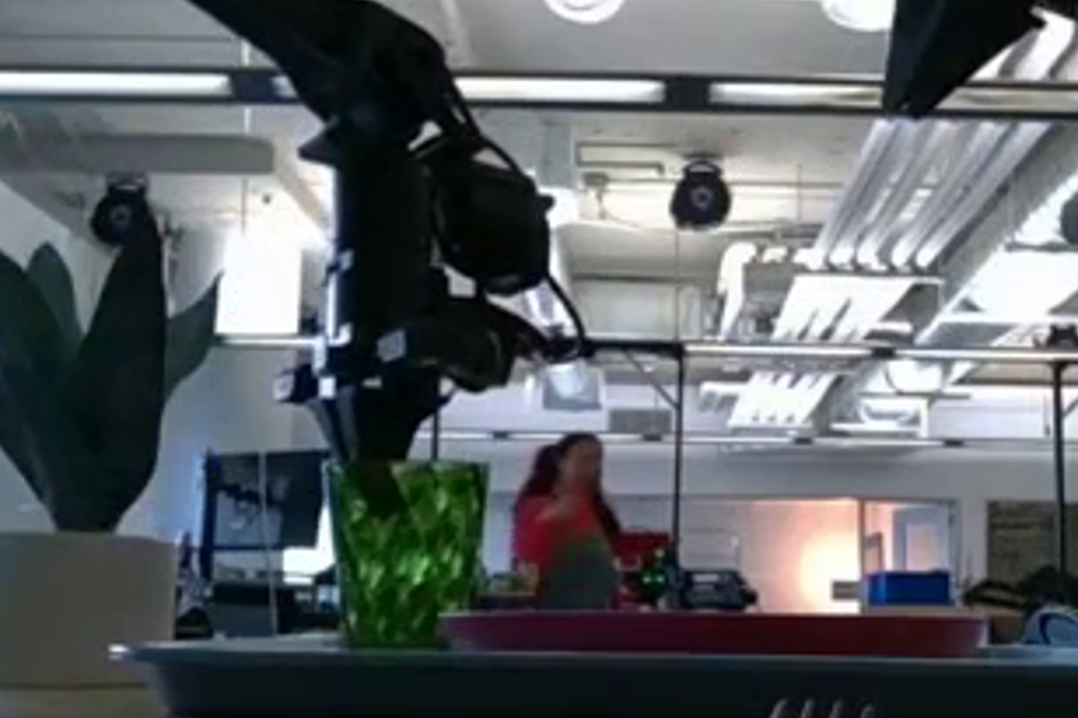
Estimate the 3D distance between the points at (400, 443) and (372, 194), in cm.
13.8
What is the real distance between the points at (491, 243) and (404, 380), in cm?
11.5
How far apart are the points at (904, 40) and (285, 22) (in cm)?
32.5
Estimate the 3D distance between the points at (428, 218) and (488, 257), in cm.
5.1
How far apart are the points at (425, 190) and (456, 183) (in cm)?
3.4
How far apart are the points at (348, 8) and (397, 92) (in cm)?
4.9
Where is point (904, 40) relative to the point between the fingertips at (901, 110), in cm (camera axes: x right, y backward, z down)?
-0.5, 2.7, -2.7
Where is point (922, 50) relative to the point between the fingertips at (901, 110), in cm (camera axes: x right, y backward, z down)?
0.2, 3.6, -1.8
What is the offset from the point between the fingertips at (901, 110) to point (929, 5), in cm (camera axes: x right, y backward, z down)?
0.5, 4.0, -3.9
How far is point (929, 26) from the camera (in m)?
0.572
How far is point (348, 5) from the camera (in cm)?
62.2
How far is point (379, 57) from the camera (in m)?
0.625
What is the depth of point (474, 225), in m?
0.672
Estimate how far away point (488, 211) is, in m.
0.676
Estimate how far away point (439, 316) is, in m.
0.577
